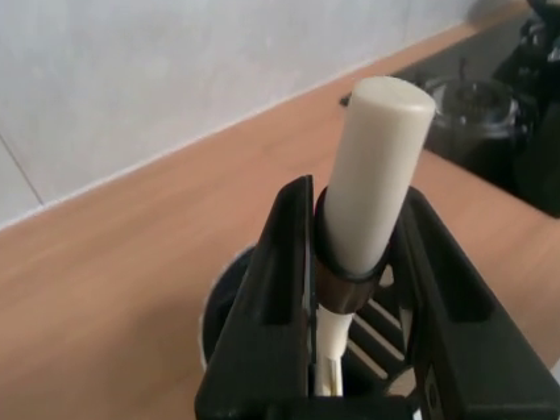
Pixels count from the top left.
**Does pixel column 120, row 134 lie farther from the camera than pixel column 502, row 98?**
no

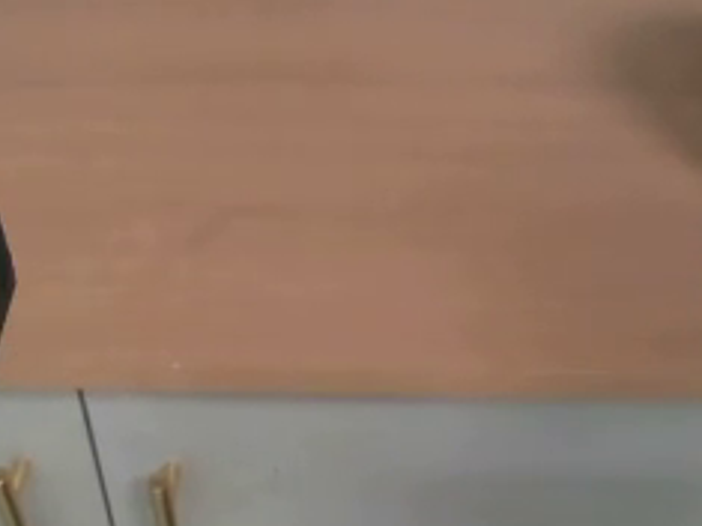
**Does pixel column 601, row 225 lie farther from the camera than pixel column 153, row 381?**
yes

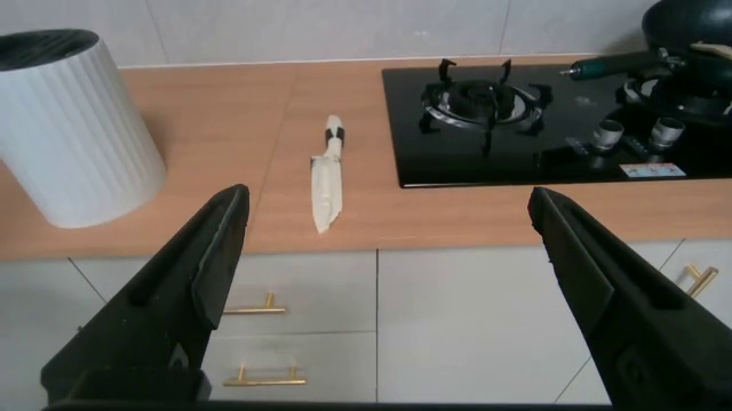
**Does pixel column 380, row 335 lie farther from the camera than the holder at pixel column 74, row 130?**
yes

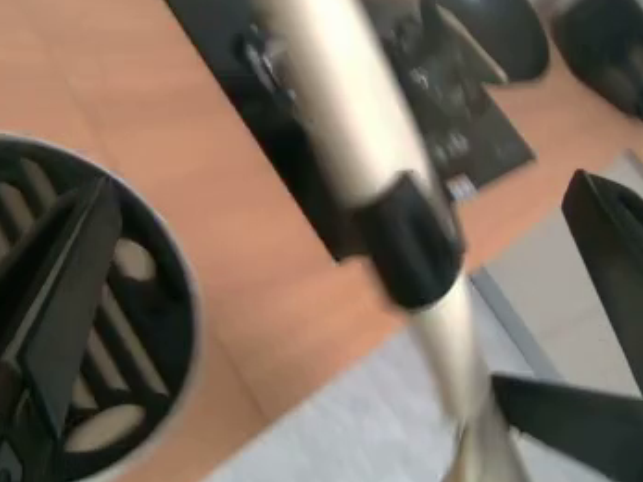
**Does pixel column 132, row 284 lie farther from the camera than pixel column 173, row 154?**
no

